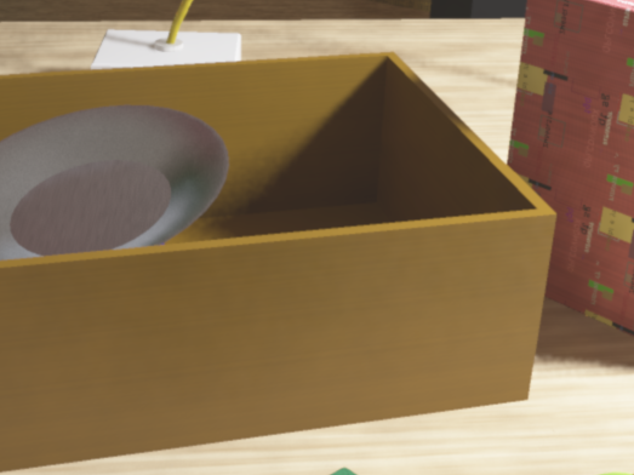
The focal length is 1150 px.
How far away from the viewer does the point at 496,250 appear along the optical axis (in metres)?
0.611

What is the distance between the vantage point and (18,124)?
770 millimetres

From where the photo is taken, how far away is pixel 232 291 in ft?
1.896

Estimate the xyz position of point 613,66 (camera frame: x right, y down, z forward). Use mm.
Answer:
(173, -100, 677)

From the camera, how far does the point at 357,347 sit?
616mm

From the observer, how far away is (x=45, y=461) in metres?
0.595

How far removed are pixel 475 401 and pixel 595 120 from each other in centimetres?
18.5

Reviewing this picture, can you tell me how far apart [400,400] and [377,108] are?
0.270 m

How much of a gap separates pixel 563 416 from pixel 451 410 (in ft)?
0.205

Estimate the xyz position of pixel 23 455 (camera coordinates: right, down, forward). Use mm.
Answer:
(-150, 111, 590)

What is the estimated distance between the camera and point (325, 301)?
0.596m

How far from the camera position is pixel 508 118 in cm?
104.5

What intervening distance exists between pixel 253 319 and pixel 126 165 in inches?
6.09

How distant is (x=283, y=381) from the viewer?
2.011 ft
